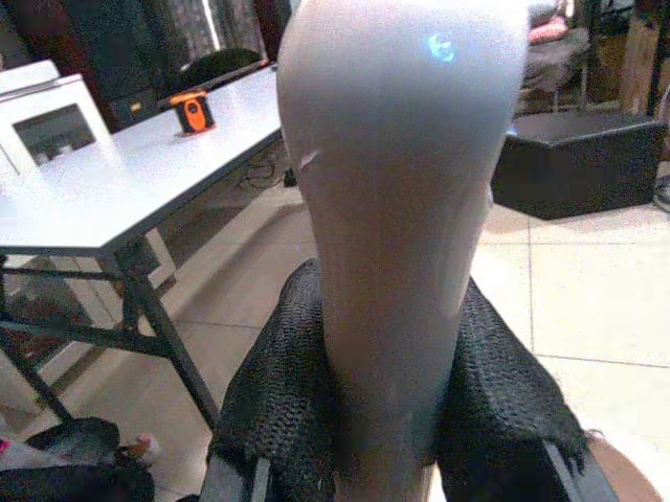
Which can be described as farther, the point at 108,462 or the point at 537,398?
the point at 108,462

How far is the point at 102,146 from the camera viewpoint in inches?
42.24

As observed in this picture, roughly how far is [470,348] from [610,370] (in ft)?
3.532

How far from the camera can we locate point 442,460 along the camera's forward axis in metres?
0.064

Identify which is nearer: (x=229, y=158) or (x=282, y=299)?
(x=282, y=299)

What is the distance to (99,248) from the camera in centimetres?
50.4

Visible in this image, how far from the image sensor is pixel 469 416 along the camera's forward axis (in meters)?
0.057

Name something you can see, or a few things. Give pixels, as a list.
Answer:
- broom handle (398, 241)

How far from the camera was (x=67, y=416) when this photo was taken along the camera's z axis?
3.396 ft

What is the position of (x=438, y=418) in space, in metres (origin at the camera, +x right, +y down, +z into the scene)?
(0.015, 0.025, 0.063)

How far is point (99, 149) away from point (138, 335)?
1.946 feet

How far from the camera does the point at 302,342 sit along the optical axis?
6.1cm

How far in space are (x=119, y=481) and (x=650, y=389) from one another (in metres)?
1.095

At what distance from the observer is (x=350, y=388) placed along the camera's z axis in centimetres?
6.0

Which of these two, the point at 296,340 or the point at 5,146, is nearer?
the point at 296,340

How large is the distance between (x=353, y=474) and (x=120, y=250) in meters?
0.563

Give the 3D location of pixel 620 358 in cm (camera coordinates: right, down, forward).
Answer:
(63.1, 23.7, 95.5)

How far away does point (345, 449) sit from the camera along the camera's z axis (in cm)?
6.8
